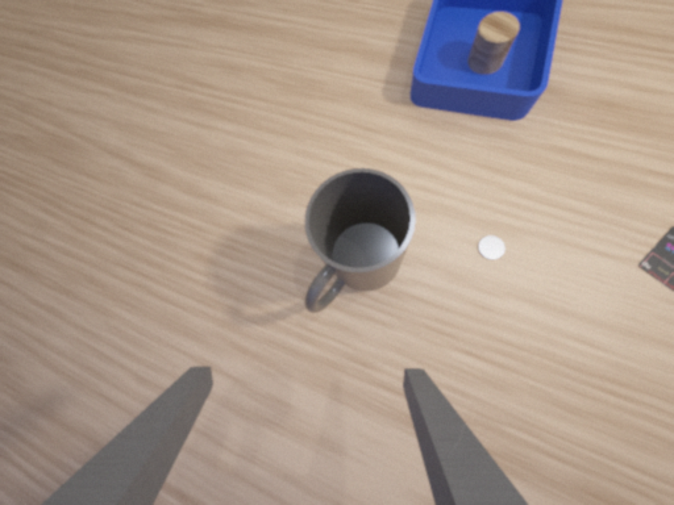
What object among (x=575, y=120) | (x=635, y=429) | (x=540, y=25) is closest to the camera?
(x=635, y=429)

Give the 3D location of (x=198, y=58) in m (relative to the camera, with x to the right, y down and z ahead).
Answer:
(-0.191, -0.267, 0.397)

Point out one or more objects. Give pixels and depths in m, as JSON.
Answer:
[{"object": "mug", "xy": [357, 232], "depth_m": 0.301}, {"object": "cylinder", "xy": [492, 42], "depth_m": 0.289}, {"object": "coin", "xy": [491, 247], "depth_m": 0.281}, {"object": "tray", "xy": [454, 55], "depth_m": 0.338}]

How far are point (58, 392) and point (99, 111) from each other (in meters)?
0.358

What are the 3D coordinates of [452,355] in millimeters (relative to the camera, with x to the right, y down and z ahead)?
(106, 95, 265)

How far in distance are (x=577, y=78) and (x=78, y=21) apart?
0.699 metres

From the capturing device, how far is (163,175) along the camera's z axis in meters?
0.358

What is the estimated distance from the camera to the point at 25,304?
341mm

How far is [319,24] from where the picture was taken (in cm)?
38.2

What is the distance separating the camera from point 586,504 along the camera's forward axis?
22.6 cm

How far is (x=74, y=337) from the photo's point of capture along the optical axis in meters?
0.322

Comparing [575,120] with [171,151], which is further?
[171,151]

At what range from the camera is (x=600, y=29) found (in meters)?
0.323

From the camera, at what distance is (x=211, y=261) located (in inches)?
12.64

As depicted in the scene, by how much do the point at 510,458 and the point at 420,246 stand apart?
0.638ft

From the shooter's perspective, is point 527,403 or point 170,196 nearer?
point 527,403

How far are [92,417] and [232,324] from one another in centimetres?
17.1

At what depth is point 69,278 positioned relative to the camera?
0.341m
